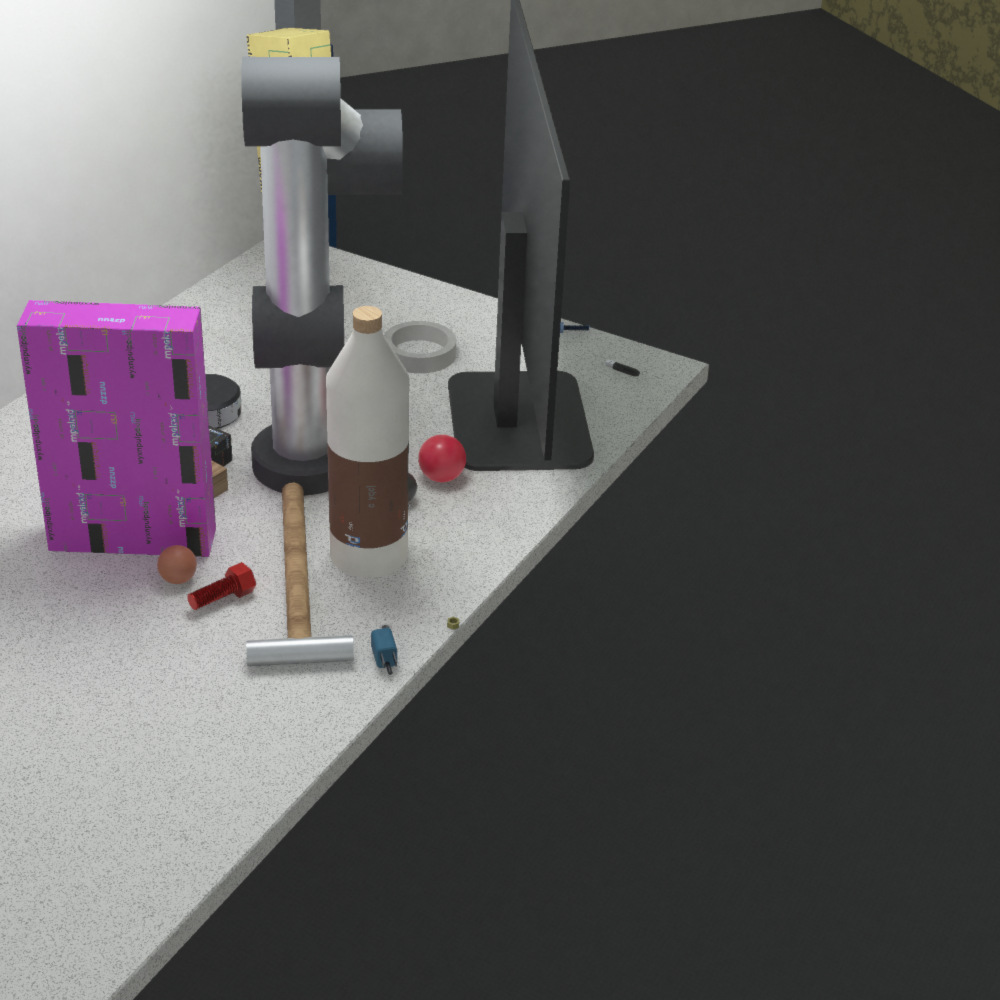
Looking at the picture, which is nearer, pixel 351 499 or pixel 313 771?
pixel 313 771

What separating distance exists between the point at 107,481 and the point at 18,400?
1.226ft

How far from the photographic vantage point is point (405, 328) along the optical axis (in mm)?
2343

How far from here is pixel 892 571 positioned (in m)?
3.314

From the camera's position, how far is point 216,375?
220.0cm

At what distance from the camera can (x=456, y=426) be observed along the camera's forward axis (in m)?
2.171

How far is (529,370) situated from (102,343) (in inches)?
20.03

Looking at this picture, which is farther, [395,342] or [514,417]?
[395,342]

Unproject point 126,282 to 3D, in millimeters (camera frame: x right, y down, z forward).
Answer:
(-501, -292, 2325)

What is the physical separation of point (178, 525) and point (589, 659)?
1.281 metres

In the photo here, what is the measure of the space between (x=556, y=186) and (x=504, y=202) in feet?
1.757

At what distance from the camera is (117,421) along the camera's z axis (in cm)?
184.6

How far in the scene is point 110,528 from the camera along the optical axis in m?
1.928

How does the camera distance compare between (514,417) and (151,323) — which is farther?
(514,417)

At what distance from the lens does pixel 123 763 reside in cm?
168.0

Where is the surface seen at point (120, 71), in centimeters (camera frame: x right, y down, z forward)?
(-47.7, -53.8, 217.8)

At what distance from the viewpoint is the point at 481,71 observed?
5.286m
